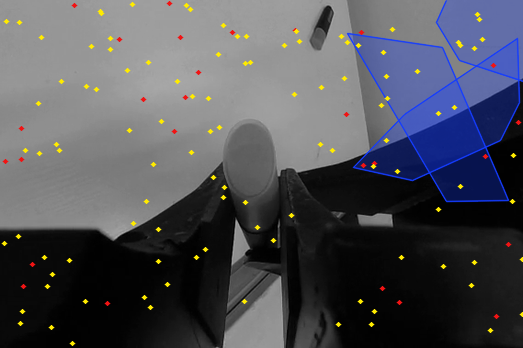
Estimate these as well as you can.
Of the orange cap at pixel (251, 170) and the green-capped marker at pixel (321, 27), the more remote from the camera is the green-capped marker.
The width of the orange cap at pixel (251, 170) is 0.6 inches.
